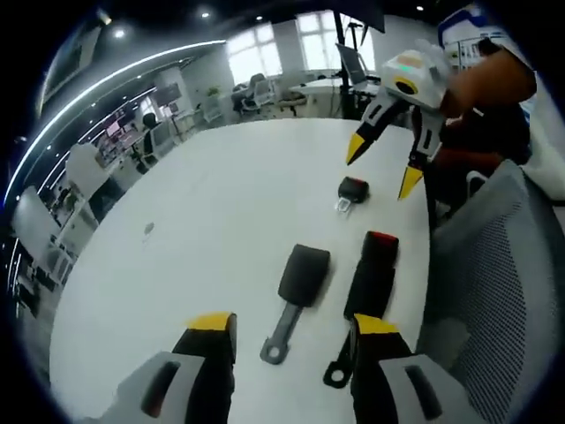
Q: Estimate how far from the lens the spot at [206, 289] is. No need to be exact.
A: 10 inches
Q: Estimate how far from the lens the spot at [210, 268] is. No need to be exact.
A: 11 inches
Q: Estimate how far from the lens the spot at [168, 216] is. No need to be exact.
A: 15 inches
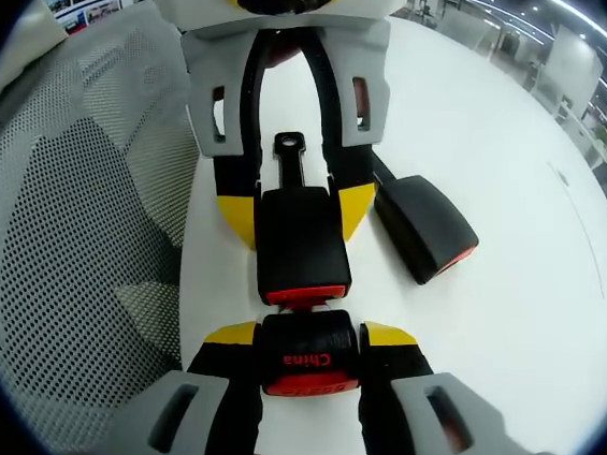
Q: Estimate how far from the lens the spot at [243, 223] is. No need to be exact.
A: 5 inches
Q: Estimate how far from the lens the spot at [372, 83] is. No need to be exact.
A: 3 inches
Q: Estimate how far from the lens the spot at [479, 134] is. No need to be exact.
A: 10 inches
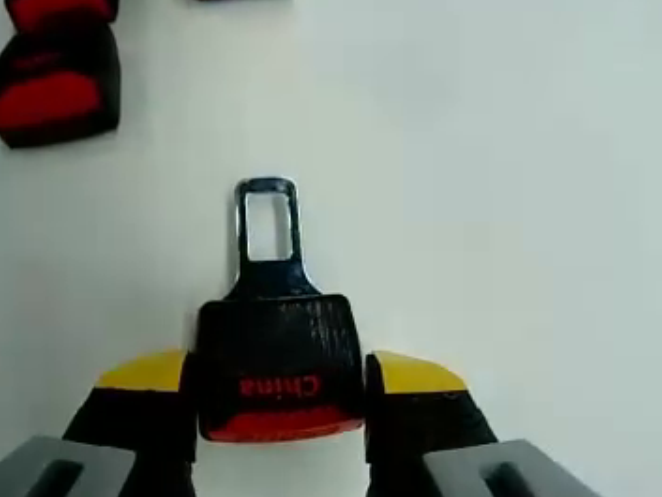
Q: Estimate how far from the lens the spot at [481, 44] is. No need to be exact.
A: 8 inches
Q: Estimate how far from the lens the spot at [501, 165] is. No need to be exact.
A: 7 inches
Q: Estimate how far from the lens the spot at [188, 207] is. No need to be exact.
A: 5 inches
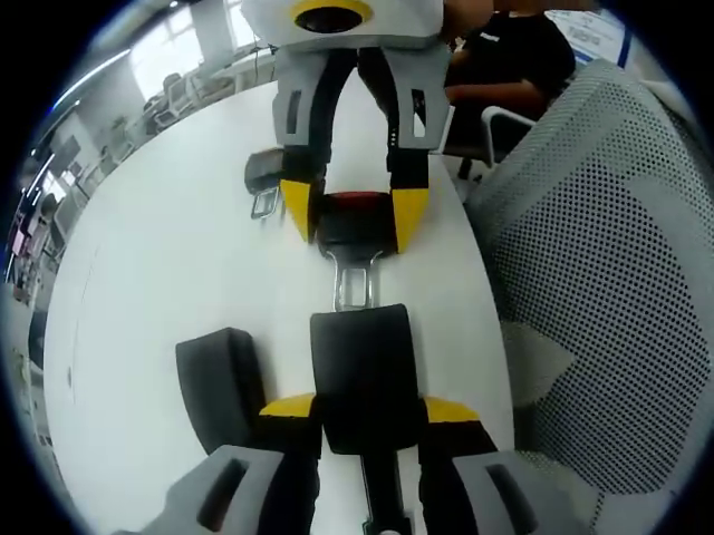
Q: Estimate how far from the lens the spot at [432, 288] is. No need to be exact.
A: 6 inches
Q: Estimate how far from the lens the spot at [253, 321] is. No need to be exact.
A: 6 inches
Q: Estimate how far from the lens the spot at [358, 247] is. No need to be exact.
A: 6 inches
